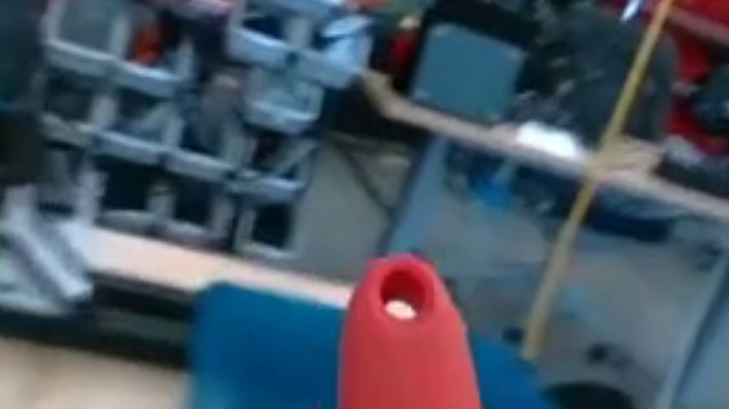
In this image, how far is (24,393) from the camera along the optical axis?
0.43m

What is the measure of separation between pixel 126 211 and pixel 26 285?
1.72 metres

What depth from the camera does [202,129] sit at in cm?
216.6

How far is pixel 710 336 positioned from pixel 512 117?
46.46 inches

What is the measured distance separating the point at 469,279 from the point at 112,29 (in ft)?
5.62

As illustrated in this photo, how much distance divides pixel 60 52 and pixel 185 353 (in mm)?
1673

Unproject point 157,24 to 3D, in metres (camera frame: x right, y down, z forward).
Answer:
(-0.465, -0.396, 2.087)

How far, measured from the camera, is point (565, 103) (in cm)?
272.1

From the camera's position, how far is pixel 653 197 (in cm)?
243.1

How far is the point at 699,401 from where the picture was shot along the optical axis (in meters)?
3.26

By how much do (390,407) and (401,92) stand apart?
211.6 cm

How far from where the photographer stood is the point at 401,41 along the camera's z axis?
2.25 metres

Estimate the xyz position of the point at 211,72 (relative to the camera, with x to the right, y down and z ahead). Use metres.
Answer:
(-0.354, -0.296, 2.137)

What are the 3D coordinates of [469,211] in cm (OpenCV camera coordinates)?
(43.6, 4.0, 390.0)

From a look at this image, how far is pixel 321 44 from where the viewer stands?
7.010 feet

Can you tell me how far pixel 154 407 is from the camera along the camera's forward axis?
1.518 feet

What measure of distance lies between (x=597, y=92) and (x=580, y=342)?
3.395 feet

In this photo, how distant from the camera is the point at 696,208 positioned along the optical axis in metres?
2.48
